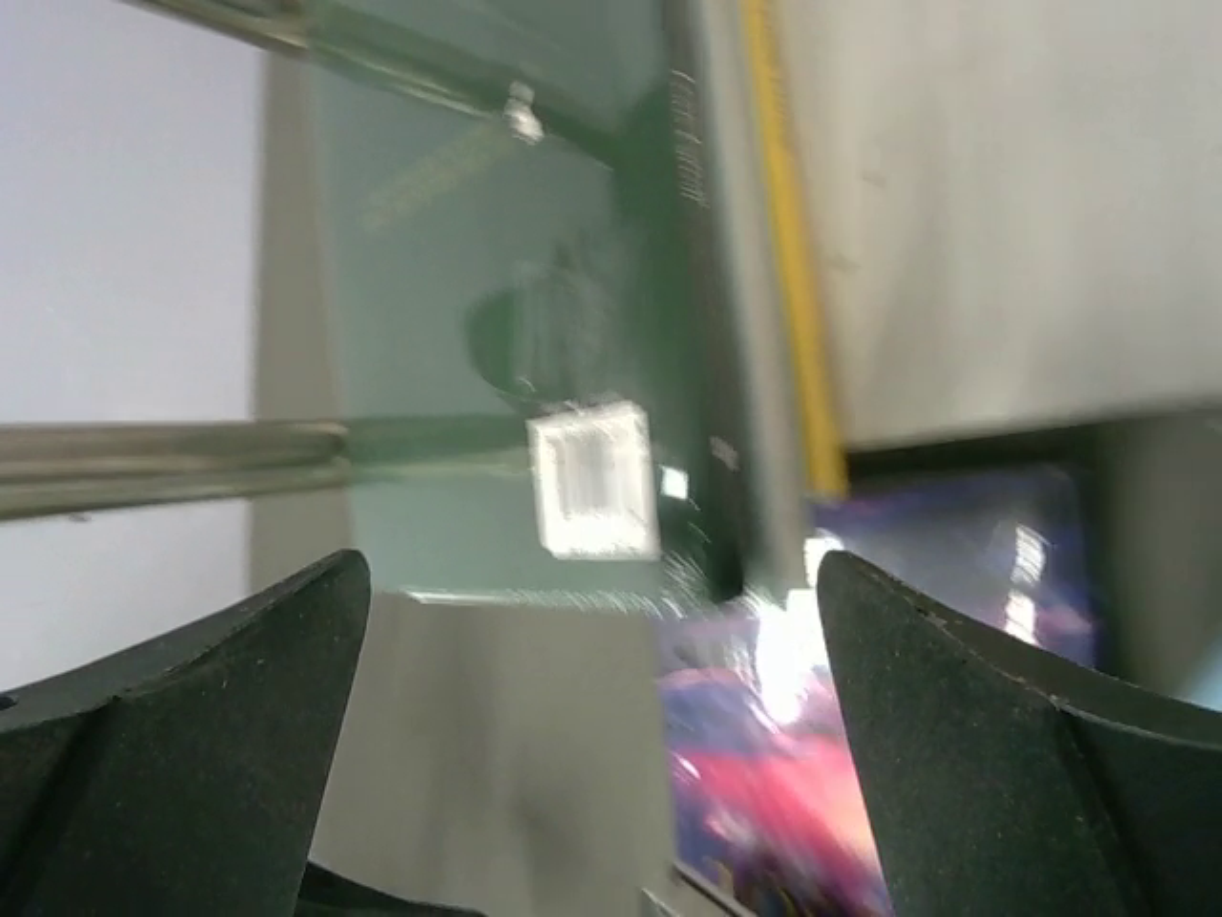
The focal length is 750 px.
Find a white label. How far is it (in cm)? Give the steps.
Position in the image: (596, 480)
Opposite edges: (586, 407), (601, 559)
Size in the image = √((601 − 586)² + (559 − 407)²) = 153 px
Physical size ≈ 3.5 cm
Distance from the camera = focal length × physical size ÷ size in the image = 750 × 3.5 ÷ 153 = 17.2 cm
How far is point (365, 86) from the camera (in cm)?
23.1
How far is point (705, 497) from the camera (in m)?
0.15
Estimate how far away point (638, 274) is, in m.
0.16
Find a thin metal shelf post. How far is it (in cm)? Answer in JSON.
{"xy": [174, 469], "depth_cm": 21.9}
